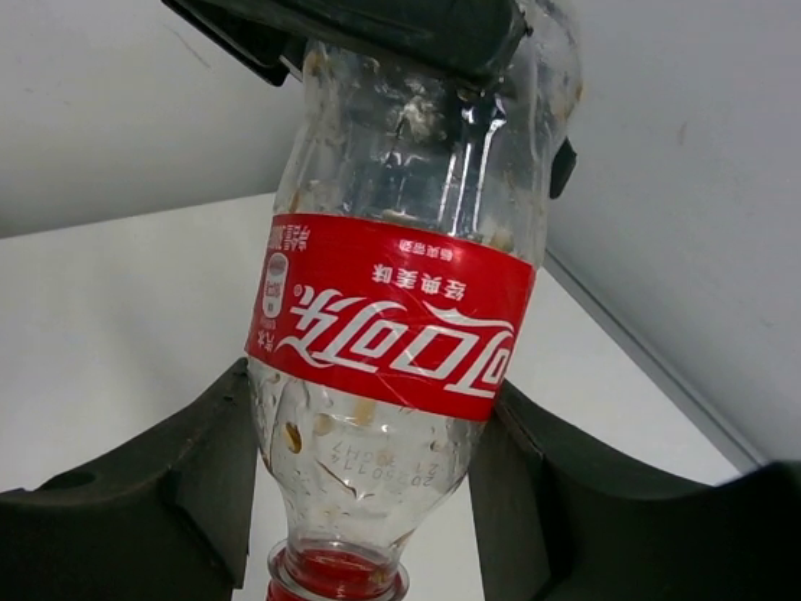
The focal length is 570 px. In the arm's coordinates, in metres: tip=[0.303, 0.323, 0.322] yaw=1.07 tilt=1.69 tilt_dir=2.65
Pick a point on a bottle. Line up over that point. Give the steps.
Bottle: pixel (407, 241)
Going straight down, the gripper lands at: (363, 375)
Gap right in the image ≈ 0.001 m
Gap up in the image ≈ -0.015 m (measured parallel to the ground, though from here the point appears above the landing spot)
Image right, in the arm's axes = (cos(yaw), sin(yaw)) = (cos(1.07), sin(1.07)) = (0.480, 0.877)
Image up, in the arm's axes = (-sin(yaw), cos(yaw)) = (-0.877, 0.480)
Move = gap right × image right + gap up × image up = 0.001 × (0.480, 0.877) + (-0.015) × (-0.877, 0.480) = (0.014, -0.006) m
New position = tip + move = (0.303, 0.323) + (0.014, -0.006) = (0.317, 0.317) m
Distance to move = √(0.014² + (-0.006)²) = 0.015 m
Lined up before moving (within 0.02 m)? 0.015 < 0.02, so yes
